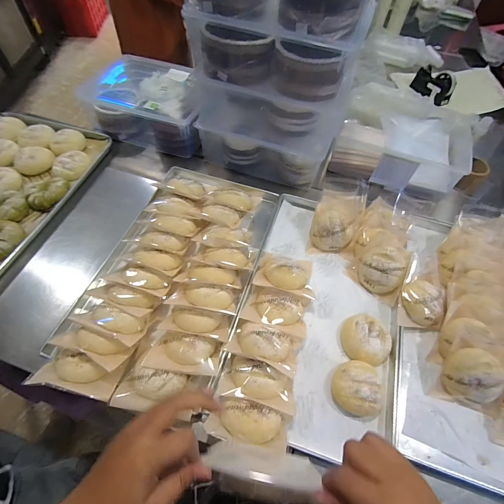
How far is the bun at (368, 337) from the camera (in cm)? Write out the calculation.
Edge pixels: (365, 313), (365, 362)
Real span ≈ 10.0 cm
Span in the image = 362 − 313 = 49 px
Focal length ≈ 290 px
Distance = focal length × real span ÷ span in the image = 290 × 10.0 ÷ 49 = 59.2 cm
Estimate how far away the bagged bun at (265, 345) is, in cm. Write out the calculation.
Edge pixels: (225, 345), (294, 374)
Real span ≈ 14.4 cm
Span in the image = √((294 − 225)² + (374 − 345)²) = 75 px
Distance = focal length × real span ÷ span in the image = 290 × 14.4 ÷ 75 = 55.7 cm
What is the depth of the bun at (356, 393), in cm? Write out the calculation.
Edge pixels: (356, 360), (356, 418)
Real span ≈ 10.4 cm
Span in the image = 418 − 360 = 58 px
Distance = focal length × real span ÷ span in the image = 290 × 10.4 ÷ 58 = 52.0 cm
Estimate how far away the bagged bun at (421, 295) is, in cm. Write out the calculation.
Edge pixels: (423, 252), (418, 328)
Real span ≈ 16.8 cm
Span in the image = √((423 − 418)² + (328 − 252)²) = 76 px
Distance = focal length × real span ÷ span in the image = 290 × 16.8 ÷ 76 = 64.1 cm
